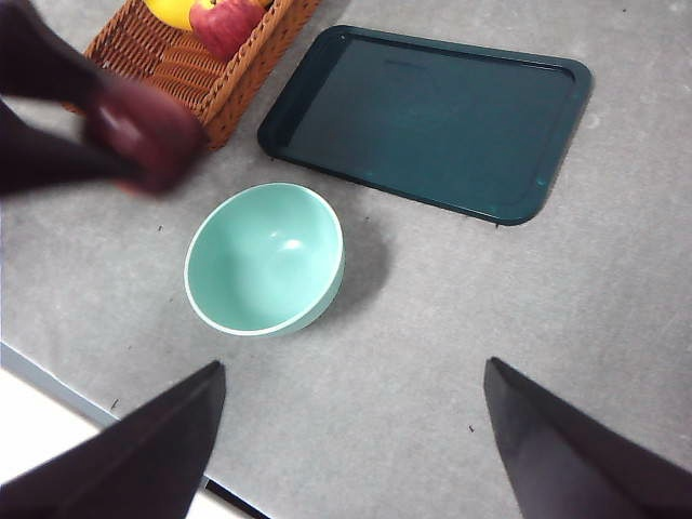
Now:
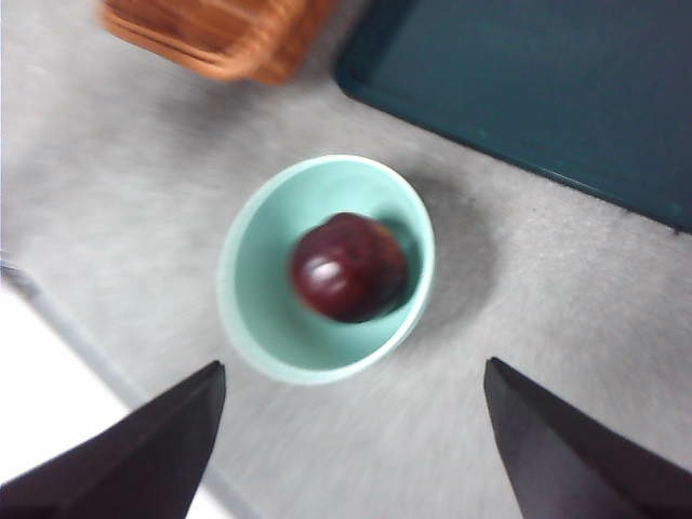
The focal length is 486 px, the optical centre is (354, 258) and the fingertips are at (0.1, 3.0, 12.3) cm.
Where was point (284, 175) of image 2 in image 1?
[231, 197]
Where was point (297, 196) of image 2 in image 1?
[241, 214]
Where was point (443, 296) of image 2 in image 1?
[352, 284]
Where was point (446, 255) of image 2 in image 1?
[352, 256]
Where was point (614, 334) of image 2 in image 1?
[465, 292]
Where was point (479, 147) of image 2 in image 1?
[368, 183]
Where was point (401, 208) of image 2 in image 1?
[319, 216]
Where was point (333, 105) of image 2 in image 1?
[257, 161]
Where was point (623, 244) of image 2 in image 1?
[465, 236]
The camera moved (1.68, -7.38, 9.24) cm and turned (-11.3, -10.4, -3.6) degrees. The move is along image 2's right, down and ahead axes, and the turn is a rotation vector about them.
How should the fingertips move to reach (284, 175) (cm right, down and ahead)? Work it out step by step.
Same point in image 1: (231, 197)
Lens distortion: small
Without the rotation = (231, 197) rotated by (11.3, 10.4, 3.6) degrees = (326, 94)
Parallax in y = 94 − 175 = -81 px
Pixels from centre = 94 − 258 = -164 px
Depth = (focal length × move down − pixels from centre × move ahead) / parallax = (486 × (-7.38) − (-164) × 9.24) / (-81) = (-3586.68 − (-1515.36)) / (-81) = -2071.32 / (-81) = 25.6 cm
Right of the camera = (x − centre x) × depth / focal length = (284 − 354) × 25.6 / 486 = -3.7 cm
Down from the camera = (y − centre y) × depth / focal length = (175 − 258) × 25.6 / 486 = -4.4 cm
From the fingertips = (right, down, depth) − fingertips = (-3.7, -4.4, 25.6) − (0.1, 3.0, 12.3) = (-3.8, -7.4, 13.3) cm
Between the fingers? no
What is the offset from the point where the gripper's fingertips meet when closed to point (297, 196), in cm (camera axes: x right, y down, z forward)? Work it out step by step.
Same point in image 1: (241, 214)
Lens distortion: small
Without the rotation = (241, 214) rotated by (11.3, 10.4, 3.6) degrees = (335, 112)
Parallax in y = 112 − 196 = -84 px
Pixels from centre = 112 − 258 = -146 px
Depth = (focal length × move down − pixels from centre × move ahead) / parallax = (486 × (-7.38) − (-146) × 9.24) / (-84) = (-3586.68 − (-1349.04)) / (-84) = -2237.64 / (-84) = 26.6 cm
Right of the camera = (x − centre x) × depth / focal length = (297 − 354) × 26.6 / 486 = -3.1 cm
Down from the camera = (y − centre y) × depth / focal length = (196 − 258) × 26.6 / 486 = -3.4 cm
From the fingertips = (right, down, depth) − fingertips = (-3.1, -3.4, 26.6) − (0.1, 3.0, 12.3) = (-3.2, -6.4, 14.3) cm
Between the fingers? no
